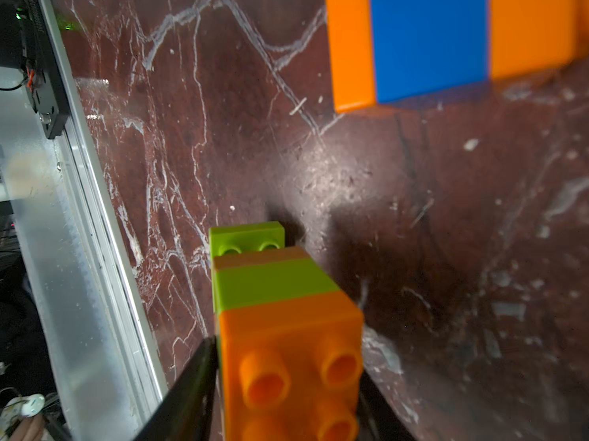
The distance separating the orange-and-blue lego block at column 432, row 30 from the fingertips is 97 millimeters.
